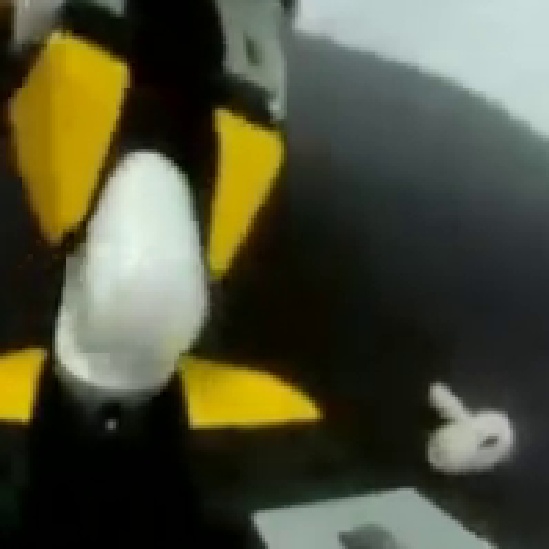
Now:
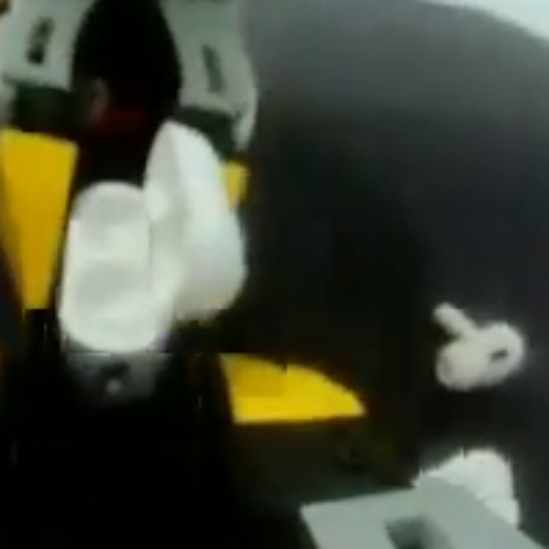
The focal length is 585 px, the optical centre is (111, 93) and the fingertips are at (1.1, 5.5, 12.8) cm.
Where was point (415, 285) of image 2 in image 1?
[413, 367]
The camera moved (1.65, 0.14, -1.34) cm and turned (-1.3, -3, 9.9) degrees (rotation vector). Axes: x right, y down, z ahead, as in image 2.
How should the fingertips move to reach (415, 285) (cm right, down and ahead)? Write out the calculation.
In image 1: (413, 367)
Lens distortion: too large to triangulate
Estimated depth ≈ 15.4 cm
Right of the camera ≈ 9.3 cm
Down from the camera ≈ 5.9 cm
From the fingertips = (right, down, depth) − fingertips = (9.3, 5.9, 15.4) − (1.1, 5.5, 12.8) = (8.2, 0.4, 2.6) cm
Would closing now pinch that exact spot? no
